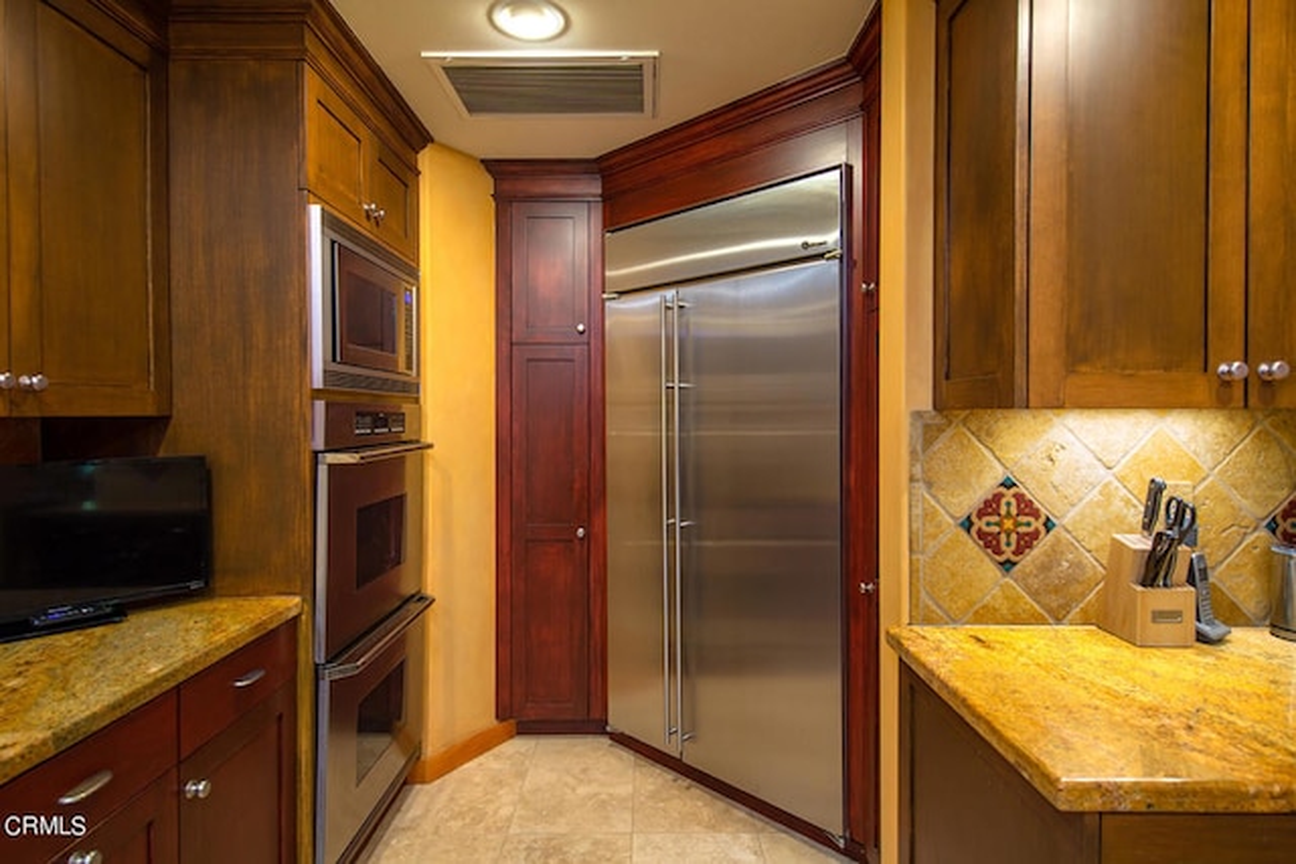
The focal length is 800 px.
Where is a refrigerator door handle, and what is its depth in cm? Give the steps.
Location: (679, 531)
Edges: (675, 292), (679, 753)
Apparent size = √((679 − 675)² + (753 − 292)²) = 461 px
Actual size ≈ 160.5 cm
Depth = focal length × actual size ÷ apparent size = 800 × 160.5 ÷ 461 = 278.5 cm
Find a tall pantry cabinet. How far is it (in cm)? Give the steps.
Location: (547, 446)
Edges: (547, 162), (551, 729)
Apparent size = √((551 − 547)² + (729 − 162)²) = 567 px
Actual size ≈ 217.4 cm
Depth = focal length × actual size ÷ apparent size = 800 × 217.4 ÷ 567 = 306.7 cm
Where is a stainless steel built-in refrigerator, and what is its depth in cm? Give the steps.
Location: (727, 492)
Edges: (727, 201), (746, 790)
Apparent size = √((746 − 727)² + (790 − 201)²) = 589 px
Actual size ≈ 193.5 cm
Depth = focal length × actual size ÷ apparent size = 800 × 193.5 ÷ 589 = 262.8 cm
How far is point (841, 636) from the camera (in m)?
2.39
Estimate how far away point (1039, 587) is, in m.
1.86
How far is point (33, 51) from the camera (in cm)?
175.1
